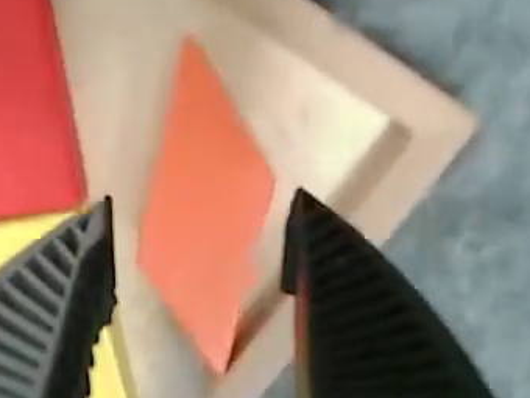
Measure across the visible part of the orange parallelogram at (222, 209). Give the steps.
Real size ≈ 2.6 cm
Opposite edges: (148, 194), (266, 219)
Apparent size = √((266 - 148)² + (219 - 194)²) = 121 px
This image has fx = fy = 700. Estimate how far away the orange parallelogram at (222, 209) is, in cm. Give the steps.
Distance = focal length × real size / apparent size = 700 × 2.6 / 121 = 15.0 cm
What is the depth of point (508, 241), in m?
0.149
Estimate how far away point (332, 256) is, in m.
0.108
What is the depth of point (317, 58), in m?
0.136
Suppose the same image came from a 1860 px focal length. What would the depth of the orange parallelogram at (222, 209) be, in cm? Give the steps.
Distance = focal length × real size / apparent size = 1860 × 2.6 / 121 = 40.0 cm
